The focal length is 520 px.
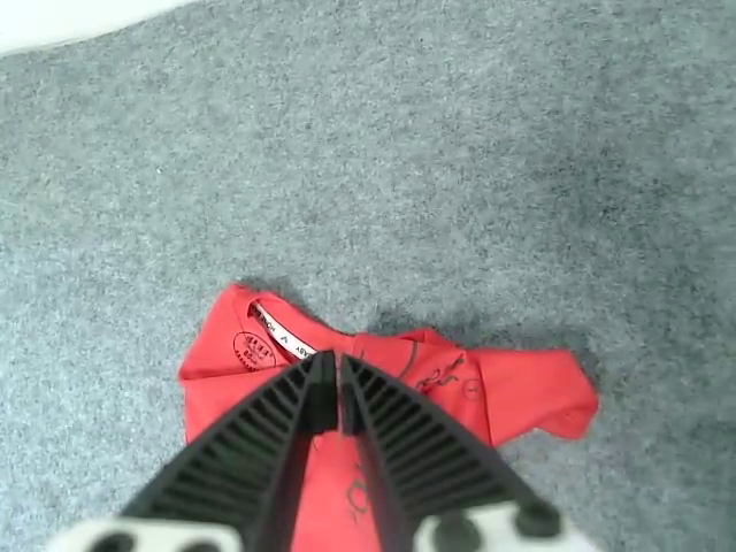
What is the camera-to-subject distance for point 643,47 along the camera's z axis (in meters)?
0.302

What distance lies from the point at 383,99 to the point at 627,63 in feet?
0.480

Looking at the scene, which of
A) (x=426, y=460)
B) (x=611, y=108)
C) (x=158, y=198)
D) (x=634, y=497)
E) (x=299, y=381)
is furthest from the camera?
(x=158, y=198)

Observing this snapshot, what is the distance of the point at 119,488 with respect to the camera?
35.5cm

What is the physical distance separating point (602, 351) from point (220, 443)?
243 mm

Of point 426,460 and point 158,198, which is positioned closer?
point 426,460

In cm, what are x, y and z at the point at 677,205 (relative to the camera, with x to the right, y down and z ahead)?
(17.0, -3.9, 28.5)

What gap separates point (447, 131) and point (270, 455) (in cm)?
27.2

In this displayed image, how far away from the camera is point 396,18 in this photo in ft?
1.146

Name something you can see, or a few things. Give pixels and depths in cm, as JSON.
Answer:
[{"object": "red shirt", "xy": [518, 392], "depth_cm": 26.5}]

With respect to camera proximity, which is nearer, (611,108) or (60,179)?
(611,108)

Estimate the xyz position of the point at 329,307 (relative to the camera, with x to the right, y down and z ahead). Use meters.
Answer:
(-0.023, 0.020, 0.331)

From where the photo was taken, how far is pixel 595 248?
11.54 inches

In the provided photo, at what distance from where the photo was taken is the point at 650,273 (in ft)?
0.930

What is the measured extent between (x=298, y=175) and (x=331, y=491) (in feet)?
0.661

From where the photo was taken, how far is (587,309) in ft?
0.949

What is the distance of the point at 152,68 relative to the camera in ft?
1.319

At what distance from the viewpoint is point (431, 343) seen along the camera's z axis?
0.954 ft
